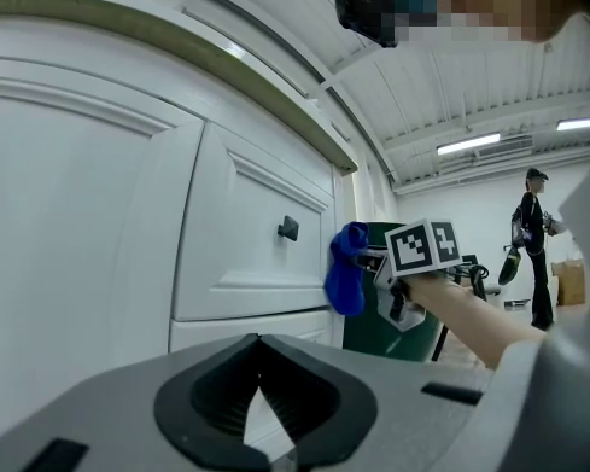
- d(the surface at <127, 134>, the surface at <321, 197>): 0.33 m
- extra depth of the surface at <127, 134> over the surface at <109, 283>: 0.02 m
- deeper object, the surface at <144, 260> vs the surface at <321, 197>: The surface at <321, 197>
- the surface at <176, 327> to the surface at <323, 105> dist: 2.59 m
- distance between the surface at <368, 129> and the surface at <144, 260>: 3.49 m
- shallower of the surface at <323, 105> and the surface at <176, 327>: The surface at <176, 327>
